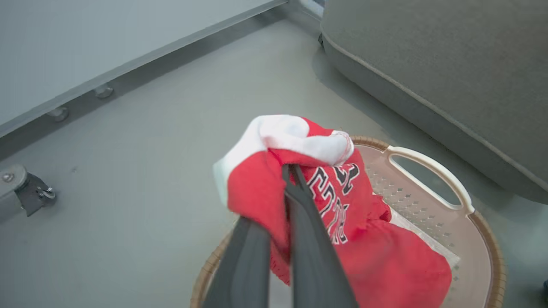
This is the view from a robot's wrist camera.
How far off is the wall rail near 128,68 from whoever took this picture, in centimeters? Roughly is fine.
It's about 43 centimeters away.

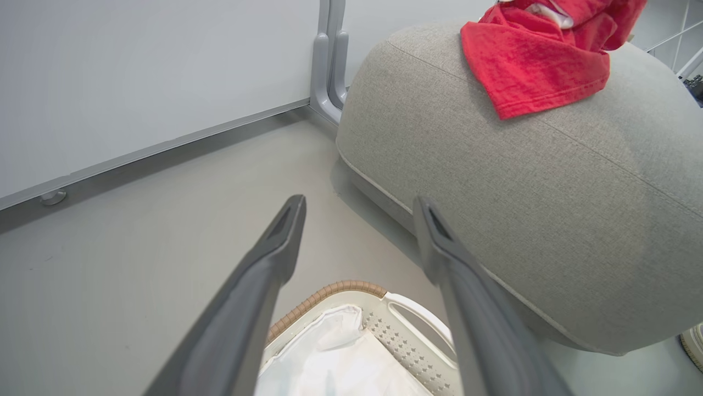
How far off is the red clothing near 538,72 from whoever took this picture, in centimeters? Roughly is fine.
It's about 28 centimeters away.

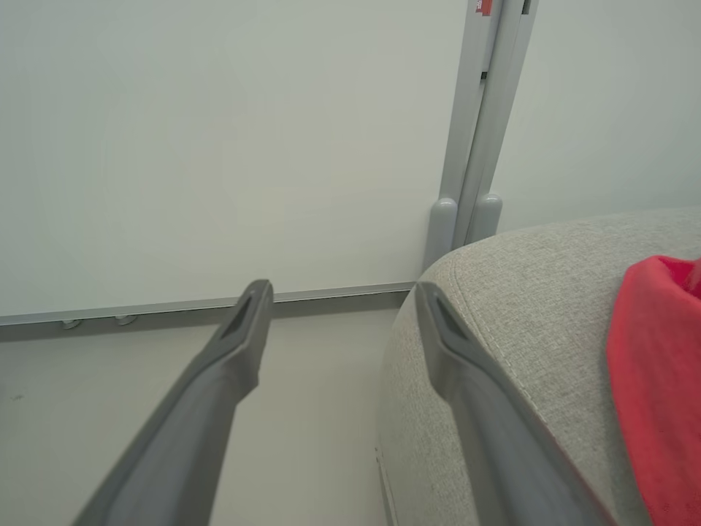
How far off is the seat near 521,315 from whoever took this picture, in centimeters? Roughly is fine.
It's about 20 centimeters away.

